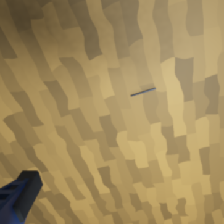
Question: Can you see if the driver bit is left of the fingertips? (Y/N)
Answer: N

Question: Estimate how much forward motion is left before the fingertips come level with the driver bit.
Answer: 8.2 in

